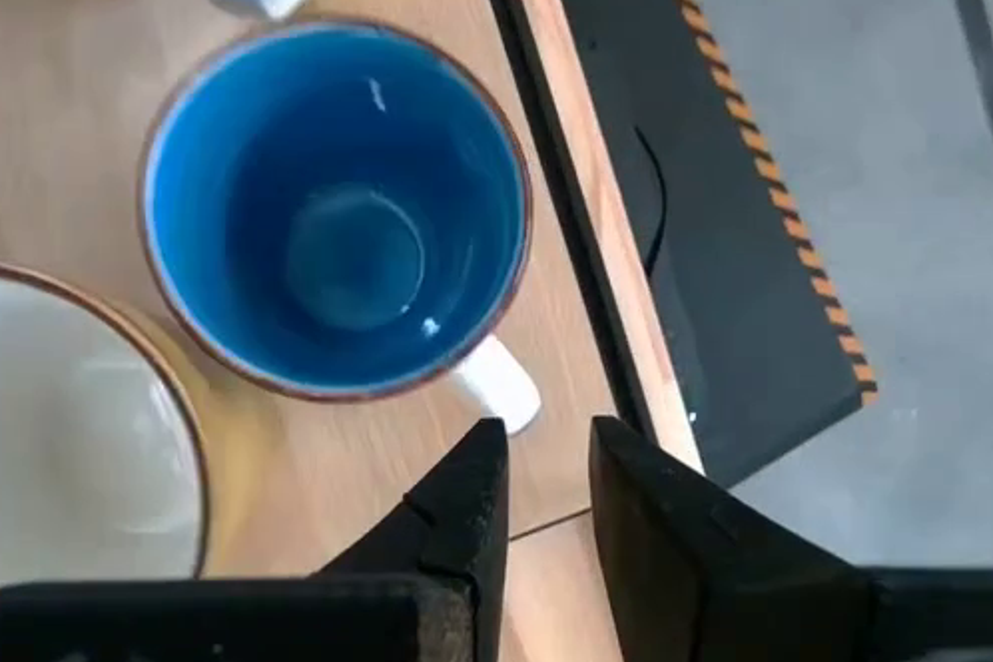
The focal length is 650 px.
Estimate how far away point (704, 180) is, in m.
1.19
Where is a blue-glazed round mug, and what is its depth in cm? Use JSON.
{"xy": [337, 204], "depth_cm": 23.3}
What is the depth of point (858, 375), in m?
1.25
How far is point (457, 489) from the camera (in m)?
0.08
